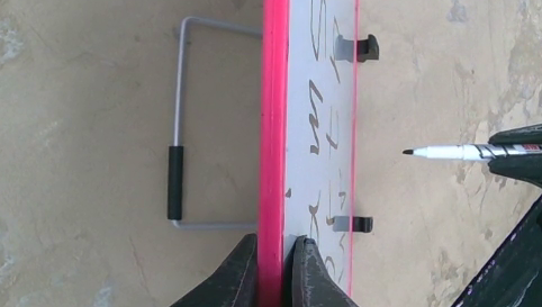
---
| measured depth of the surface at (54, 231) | 13 inches |
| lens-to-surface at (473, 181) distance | 20 inches |
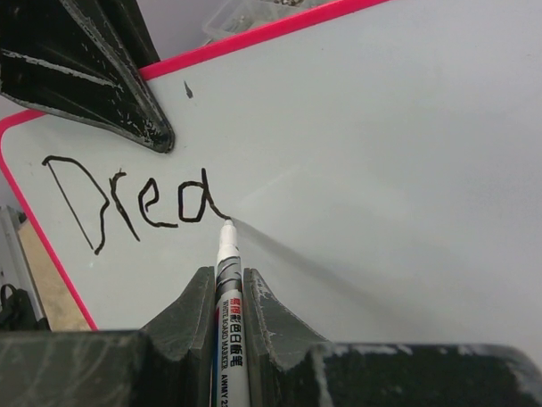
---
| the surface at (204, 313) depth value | 4 inches |
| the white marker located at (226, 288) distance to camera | 5 inches |
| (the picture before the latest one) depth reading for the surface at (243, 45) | 15 inches |
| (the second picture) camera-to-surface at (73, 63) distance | 6 inches |
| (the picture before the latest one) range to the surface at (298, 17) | 5 inches |
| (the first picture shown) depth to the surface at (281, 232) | 5 inches |
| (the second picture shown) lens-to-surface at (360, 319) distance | 8 inches |
